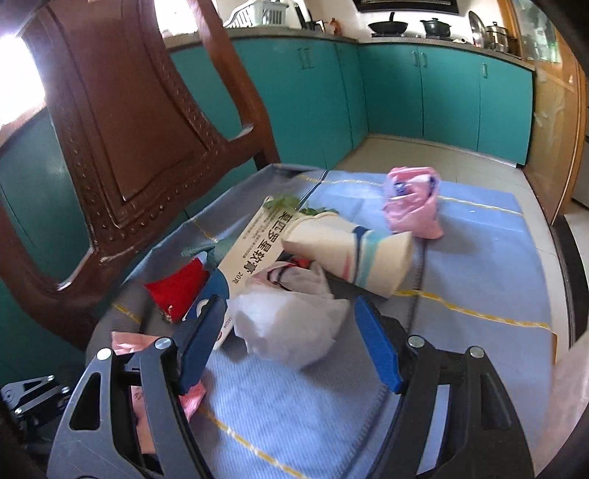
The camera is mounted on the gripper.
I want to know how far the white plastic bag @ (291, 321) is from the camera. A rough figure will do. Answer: ~12 centimeters.
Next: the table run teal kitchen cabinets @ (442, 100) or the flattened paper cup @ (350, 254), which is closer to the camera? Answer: The flattened paper cup.
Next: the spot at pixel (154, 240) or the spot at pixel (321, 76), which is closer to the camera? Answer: The spot at pixel (154, 240).
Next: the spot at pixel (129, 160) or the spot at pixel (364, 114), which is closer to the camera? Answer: The spot at pixel (129, 160).
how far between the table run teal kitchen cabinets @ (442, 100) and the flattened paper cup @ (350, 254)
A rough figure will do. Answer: ~162 centimeters.
